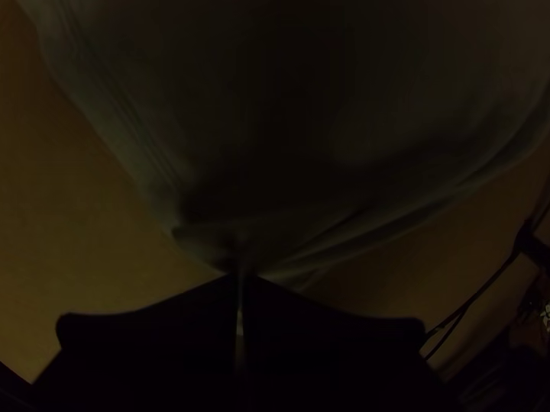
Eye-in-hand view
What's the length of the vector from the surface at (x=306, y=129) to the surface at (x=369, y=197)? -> about 4.2 cm
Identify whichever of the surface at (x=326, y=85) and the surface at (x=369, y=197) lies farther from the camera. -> the surface at (x=369, y=197)
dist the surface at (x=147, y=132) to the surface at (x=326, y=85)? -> about 7.1 cm
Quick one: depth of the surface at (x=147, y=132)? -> about 9.1 cm
